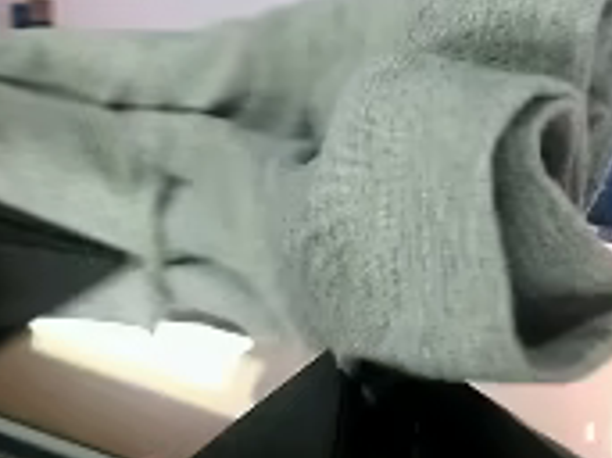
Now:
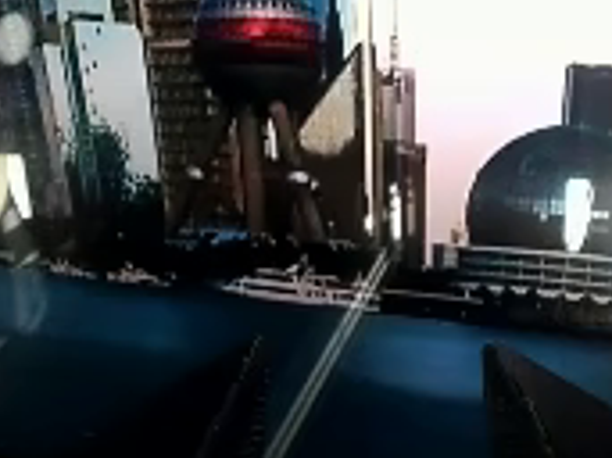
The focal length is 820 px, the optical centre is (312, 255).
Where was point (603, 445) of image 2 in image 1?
on the gripper
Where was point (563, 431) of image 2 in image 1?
on the gripper
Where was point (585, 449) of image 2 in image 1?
on the gripper
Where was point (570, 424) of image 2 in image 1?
on the gripper
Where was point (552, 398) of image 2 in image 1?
on the gripper
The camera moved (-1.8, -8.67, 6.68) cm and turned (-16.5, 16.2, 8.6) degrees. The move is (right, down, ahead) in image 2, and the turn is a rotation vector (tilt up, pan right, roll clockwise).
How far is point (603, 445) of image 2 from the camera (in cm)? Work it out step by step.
Match in image 1: it moves with the camera, so can't triangulate
Depth by eye: about 12.3 cm
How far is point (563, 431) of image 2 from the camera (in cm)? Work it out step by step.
Match in image 1: it moves with the camera, so can't triangulate
Depth by eye: about 13.2 cm
